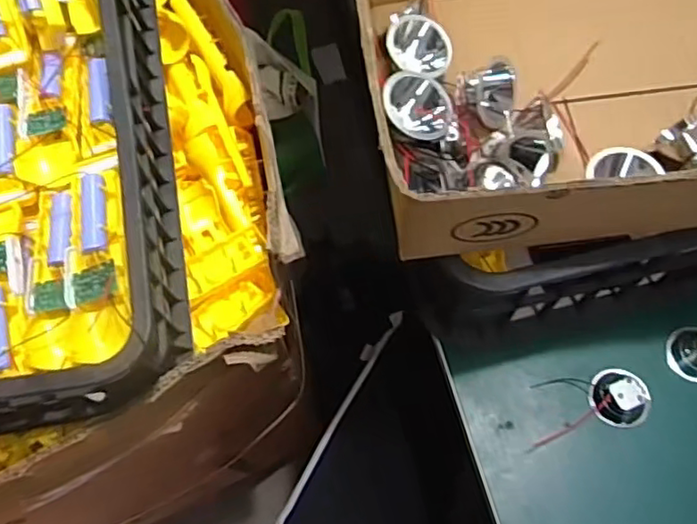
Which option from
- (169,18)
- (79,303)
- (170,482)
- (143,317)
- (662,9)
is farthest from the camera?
(170,482)

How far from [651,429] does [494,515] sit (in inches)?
5.33

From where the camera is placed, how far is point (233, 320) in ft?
1.846

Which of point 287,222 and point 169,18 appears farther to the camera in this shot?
point 169,18

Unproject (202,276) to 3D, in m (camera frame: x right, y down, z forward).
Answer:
(-0.134, 0.013, 0.574)

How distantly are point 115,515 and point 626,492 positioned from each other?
2.073ft

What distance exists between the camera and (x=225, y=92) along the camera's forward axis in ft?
2.158

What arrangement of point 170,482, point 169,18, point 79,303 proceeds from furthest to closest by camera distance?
point 170,482, point 169,18, point 79,303

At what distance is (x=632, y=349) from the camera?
19.16 inches

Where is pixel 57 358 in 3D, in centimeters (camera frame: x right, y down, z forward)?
(-21.5, 7.1, 46.5)

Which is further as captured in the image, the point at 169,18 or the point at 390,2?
the point at 169,18

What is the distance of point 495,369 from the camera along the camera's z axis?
48.9 centimetres

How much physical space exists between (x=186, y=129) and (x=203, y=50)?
94 mm

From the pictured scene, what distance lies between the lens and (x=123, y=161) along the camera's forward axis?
17.16 inches

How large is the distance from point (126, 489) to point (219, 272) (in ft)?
1.305

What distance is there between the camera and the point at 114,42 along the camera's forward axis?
0.465 meters

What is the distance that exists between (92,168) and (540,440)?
0.399 m

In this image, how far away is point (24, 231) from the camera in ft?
1.706

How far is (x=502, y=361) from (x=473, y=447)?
0.070 metres

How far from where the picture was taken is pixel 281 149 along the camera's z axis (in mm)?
1292

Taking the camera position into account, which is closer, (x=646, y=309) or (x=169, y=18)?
(x=646, y=309)

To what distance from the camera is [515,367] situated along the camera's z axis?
1.609ft

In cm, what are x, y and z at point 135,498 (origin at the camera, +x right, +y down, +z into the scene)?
(-27.3, 30.2, 80.9)
